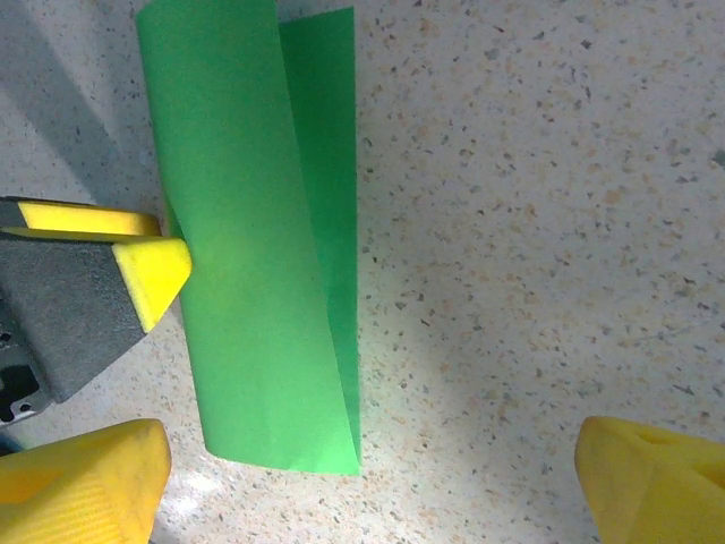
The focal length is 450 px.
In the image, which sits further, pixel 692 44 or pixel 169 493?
pixel 169 493

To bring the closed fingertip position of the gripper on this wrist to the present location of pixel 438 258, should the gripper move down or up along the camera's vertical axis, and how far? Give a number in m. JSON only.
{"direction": "up", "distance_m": 0.041}

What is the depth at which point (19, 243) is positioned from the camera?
135 millimetres

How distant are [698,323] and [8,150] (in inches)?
16.49

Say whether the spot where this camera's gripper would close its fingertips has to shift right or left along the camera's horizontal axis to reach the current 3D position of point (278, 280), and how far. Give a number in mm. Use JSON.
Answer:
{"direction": "left", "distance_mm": 34}

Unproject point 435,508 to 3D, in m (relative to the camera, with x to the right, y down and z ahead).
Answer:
(0.031, 0.101, 0.191)

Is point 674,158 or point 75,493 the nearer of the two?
point 75,493

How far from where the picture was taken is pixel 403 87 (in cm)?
15.9

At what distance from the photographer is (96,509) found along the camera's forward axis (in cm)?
7.2

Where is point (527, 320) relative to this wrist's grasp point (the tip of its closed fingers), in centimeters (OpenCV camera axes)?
(5.6, -1.9, 6.1)

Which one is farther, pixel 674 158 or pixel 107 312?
pixel 107 312

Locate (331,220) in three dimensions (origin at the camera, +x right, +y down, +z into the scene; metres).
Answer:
(-0.014, -0.024, 0.187)

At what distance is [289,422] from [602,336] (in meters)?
0.124

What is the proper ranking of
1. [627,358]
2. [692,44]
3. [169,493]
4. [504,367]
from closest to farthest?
[692,44] → [627,358] → [504,367] → [169,493]

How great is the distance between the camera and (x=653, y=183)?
0.418ft

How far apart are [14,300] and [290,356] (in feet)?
0.302

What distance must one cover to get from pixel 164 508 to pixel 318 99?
11.77 inches

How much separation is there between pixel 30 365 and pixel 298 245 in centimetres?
9.9

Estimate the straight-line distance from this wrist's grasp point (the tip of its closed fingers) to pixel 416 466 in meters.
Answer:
0.112

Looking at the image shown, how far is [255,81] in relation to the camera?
6.19 inches

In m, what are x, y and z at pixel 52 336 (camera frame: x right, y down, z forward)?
(-0.103, 0.020, 0.145)

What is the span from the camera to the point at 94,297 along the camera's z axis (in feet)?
0.491

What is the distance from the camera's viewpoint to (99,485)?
7.2 centimetres

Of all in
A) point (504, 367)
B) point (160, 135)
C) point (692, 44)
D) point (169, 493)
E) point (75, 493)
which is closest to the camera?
point (75, 493)

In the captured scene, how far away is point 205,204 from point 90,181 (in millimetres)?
146

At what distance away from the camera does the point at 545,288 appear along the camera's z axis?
0.149 m

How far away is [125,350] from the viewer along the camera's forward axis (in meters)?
0.159
